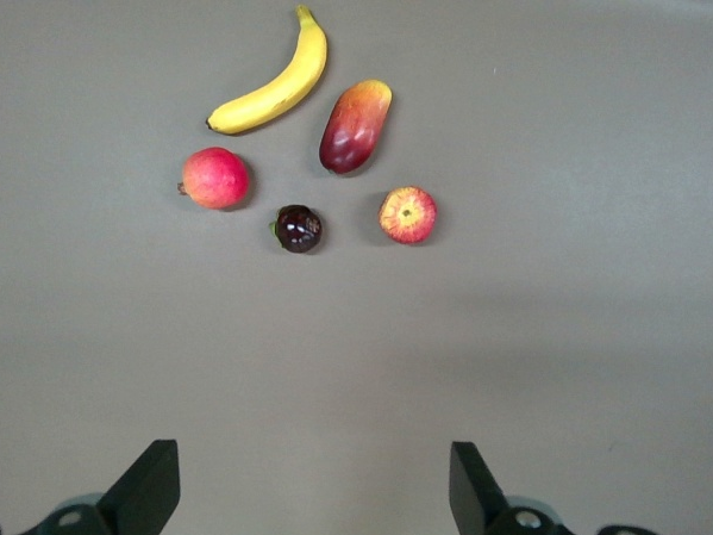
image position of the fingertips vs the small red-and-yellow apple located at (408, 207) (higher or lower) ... Lower.
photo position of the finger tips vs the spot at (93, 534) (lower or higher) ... Higher.
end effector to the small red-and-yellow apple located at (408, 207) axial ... 0.394 m.
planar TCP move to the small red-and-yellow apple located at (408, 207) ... 0.087 m right and 0.126 m up.
